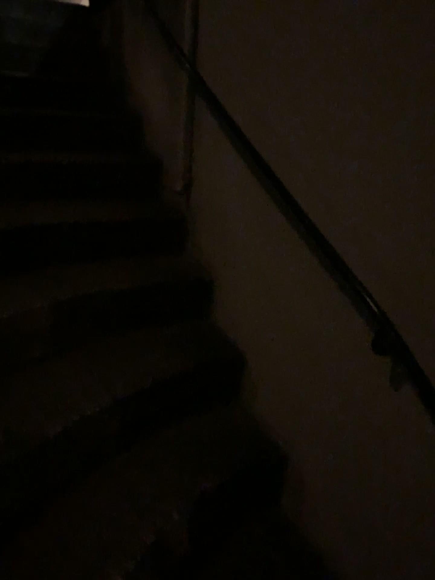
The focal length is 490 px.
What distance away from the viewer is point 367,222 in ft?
3.59

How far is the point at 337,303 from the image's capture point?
123 cm

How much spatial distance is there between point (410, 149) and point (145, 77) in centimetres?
181

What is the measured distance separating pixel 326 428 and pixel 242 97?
3.45 ft

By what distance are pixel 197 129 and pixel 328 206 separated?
941mm

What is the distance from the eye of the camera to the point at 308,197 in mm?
1301

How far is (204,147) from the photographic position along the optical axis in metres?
1.93

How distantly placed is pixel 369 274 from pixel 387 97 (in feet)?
1.23

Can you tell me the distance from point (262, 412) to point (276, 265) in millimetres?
486

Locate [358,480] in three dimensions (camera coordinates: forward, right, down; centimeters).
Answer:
(119, 34, 48)

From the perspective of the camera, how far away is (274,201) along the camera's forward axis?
4.63 feet

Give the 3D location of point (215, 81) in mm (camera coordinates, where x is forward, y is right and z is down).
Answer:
(1754, -5, -725)

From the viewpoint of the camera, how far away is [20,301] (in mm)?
1530

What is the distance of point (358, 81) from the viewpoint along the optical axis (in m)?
1.09

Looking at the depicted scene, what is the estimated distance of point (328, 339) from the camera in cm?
126

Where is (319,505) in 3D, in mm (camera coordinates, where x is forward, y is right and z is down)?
(1352, 284, 613)

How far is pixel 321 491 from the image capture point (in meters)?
1.34

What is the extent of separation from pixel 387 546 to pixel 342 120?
38.9 inches
